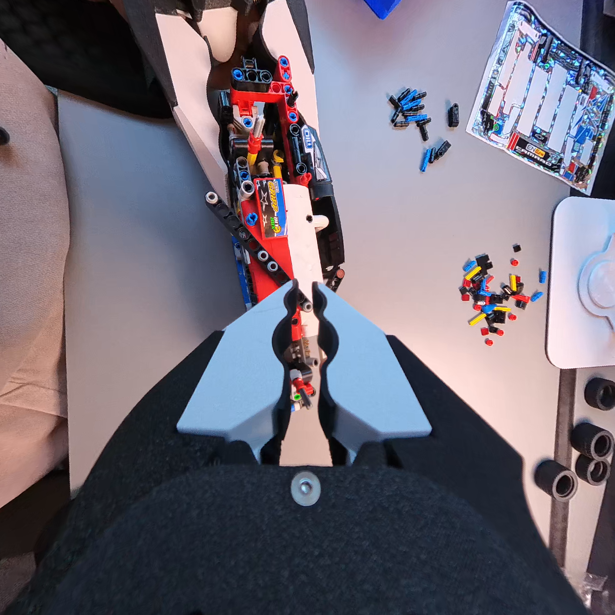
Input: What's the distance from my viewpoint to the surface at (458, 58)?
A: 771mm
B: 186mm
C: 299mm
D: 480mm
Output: C
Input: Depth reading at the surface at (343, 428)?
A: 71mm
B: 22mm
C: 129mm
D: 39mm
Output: A
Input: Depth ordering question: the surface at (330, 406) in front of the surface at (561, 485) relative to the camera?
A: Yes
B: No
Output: A
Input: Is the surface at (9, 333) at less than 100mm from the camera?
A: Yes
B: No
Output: B
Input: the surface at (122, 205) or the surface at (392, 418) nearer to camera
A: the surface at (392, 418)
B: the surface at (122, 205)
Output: A
